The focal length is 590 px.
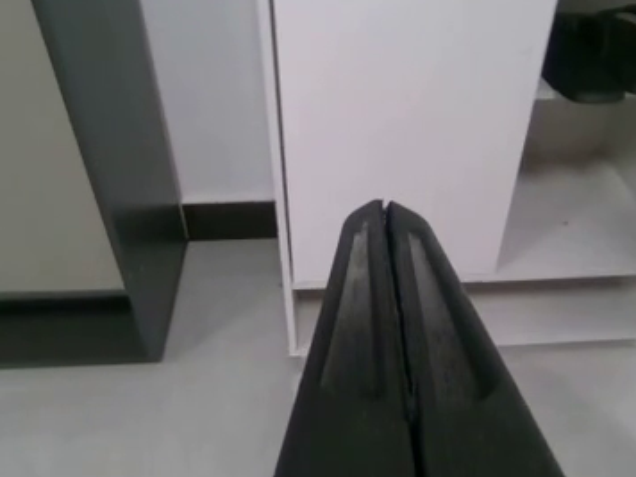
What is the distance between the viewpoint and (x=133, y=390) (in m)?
0.733

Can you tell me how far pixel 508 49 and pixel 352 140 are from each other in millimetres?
164

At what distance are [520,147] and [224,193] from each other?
0.483 meters

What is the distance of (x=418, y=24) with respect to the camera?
50.2 centimetres

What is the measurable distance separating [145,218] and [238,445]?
0.981 ft

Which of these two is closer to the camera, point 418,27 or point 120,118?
point 418,27

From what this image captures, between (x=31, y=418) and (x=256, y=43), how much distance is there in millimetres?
544

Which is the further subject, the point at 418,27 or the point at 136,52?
the point at 136,52

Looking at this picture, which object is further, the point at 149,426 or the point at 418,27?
the point at 149,426

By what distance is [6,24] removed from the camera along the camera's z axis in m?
0.490

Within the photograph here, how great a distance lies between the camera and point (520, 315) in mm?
771

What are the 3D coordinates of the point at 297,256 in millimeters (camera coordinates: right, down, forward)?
(-23, 20, 664)

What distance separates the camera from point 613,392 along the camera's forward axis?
2.381 ft

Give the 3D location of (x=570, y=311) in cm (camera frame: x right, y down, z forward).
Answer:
(34.0, 9.9, 77.0)

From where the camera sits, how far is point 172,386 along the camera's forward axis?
2.419ft

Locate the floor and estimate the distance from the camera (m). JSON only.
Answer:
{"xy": [90, 436], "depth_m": 0.688}

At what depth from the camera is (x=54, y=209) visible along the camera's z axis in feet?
1.986

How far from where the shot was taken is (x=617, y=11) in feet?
2.233
